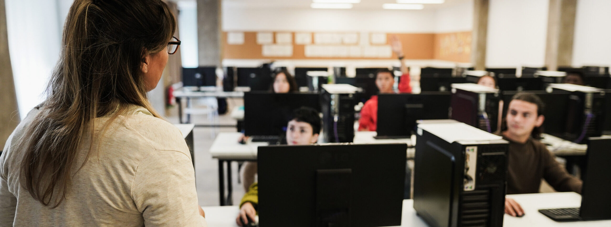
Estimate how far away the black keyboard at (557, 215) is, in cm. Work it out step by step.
Edge pixels: (538, 211), (579, 209)
Physical span ≈ 17.9 cm
Apparent span = √((579 − 538)² + (211 − 209)²) = 41 px
Focal length ≈ 400 px
Distance = focal length × physical span / apparent span = 400 × 17.9 / 41 = 174.6 cm
